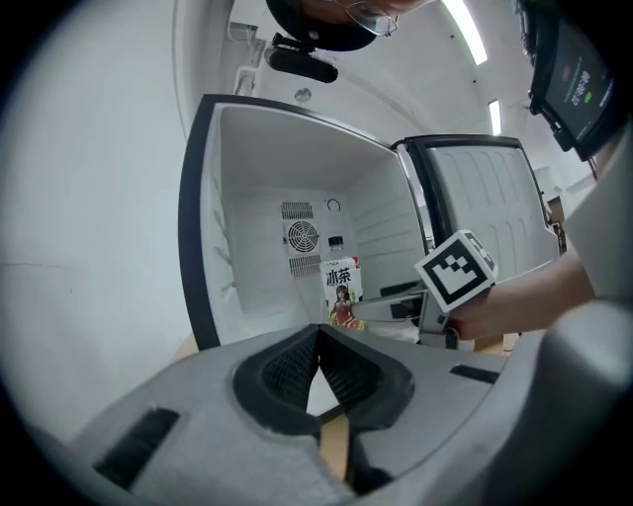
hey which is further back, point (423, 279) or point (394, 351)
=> point (423, 279)
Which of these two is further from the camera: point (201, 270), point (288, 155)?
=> point (288, 155)
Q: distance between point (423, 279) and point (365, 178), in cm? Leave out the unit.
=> 32.3
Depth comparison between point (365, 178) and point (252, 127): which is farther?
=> point (365, 178)
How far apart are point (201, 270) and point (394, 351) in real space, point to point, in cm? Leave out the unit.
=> 14.8
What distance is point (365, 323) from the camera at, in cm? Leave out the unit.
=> 21.3
